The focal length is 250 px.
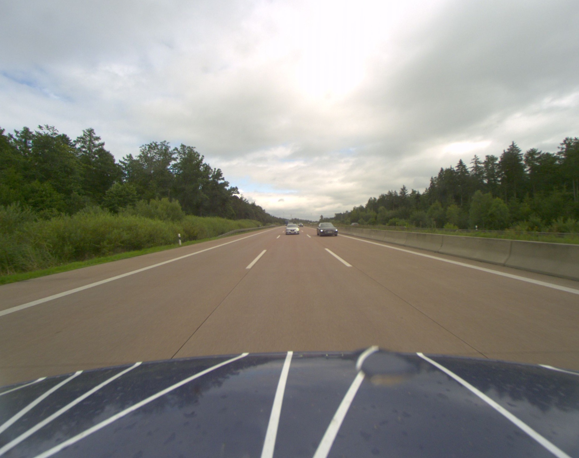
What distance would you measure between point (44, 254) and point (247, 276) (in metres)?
13.6

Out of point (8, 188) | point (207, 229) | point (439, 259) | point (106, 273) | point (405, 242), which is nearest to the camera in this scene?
point (106, 273)

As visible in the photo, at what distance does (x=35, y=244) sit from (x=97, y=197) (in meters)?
76.3

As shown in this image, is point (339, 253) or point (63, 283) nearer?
point (63, 283)

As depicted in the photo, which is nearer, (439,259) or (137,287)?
(137,287)

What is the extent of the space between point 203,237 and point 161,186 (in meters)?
48.8

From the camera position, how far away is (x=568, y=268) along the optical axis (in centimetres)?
605

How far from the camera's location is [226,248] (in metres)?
17.6

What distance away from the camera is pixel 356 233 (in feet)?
86.6

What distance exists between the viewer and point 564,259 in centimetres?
619

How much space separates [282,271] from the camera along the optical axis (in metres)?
8.86

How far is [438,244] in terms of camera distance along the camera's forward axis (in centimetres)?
1151

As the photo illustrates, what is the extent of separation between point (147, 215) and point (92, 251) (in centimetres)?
1400

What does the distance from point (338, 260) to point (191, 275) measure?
595 centimetres

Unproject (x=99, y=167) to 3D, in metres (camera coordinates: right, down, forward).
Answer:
(-58.34, -18.84, 77.37)

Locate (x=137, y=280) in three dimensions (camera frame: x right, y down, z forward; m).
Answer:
(-4.83, 1.63, 8.07)

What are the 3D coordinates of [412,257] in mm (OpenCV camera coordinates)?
(5400, 1223, 11094)

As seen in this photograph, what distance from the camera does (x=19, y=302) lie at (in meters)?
6.02

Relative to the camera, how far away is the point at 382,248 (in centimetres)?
1449

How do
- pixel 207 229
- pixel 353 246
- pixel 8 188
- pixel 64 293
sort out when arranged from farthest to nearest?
pixel 8 188 → pixel 207 229 → pixel 353 246 → pixel 64 293

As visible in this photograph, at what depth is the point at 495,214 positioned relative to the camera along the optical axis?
4935 centimetres

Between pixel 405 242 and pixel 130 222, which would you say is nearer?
pixel 405 242

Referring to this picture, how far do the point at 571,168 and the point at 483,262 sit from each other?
9581 centimetres
